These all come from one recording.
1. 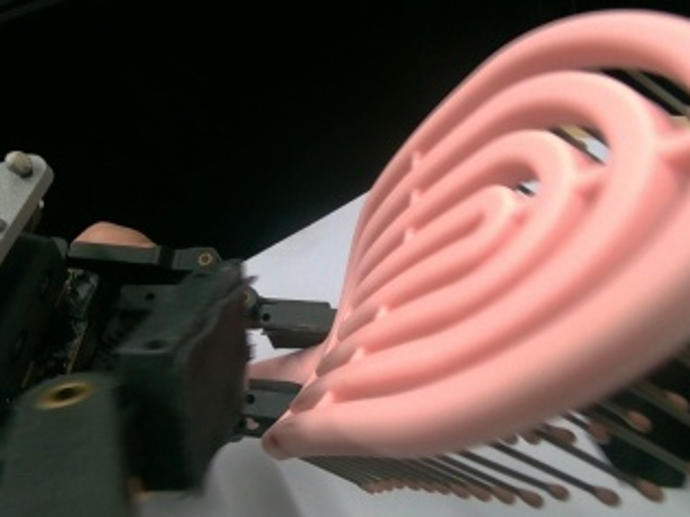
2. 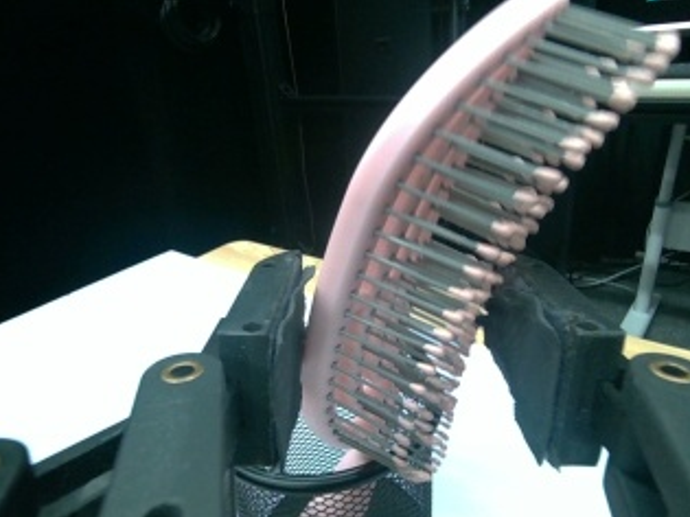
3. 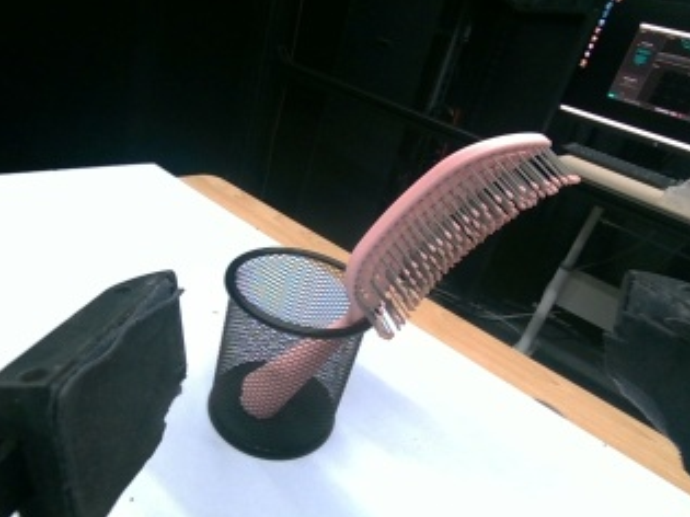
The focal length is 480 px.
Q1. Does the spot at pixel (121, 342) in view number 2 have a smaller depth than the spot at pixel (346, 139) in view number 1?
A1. yes

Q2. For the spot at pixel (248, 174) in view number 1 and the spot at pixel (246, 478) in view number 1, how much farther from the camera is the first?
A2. roughly 880 mm

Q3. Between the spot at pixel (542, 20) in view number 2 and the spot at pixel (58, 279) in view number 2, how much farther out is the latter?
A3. roughly 1024 mm

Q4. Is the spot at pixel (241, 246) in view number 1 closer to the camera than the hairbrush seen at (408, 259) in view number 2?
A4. no

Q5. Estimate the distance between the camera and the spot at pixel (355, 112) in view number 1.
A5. roughly 1188 mm

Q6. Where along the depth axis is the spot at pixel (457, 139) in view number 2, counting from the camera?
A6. roughly 80 mm

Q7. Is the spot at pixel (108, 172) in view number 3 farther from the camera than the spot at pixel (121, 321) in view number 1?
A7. yes

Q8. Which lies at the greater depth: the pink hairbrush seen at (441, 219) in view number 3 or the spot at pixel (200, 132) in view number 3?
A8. the spot at pixel (200, 132) in view number 3

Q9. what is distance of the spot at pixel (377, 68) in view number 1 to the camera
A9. roughly 1172 mm

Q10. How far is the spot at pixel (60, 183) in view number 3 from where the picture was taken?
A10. roughly 512 mm

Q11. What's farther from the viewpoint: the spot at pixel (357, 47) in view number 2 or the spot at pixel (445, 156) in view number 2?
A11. the spot at pixel (357, 47) in view number 2

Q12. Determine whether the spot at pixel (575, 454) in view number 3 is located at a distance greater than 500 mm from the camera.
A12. no

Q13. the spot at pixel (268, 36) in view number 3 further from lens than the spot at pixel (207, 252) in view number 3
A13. yes

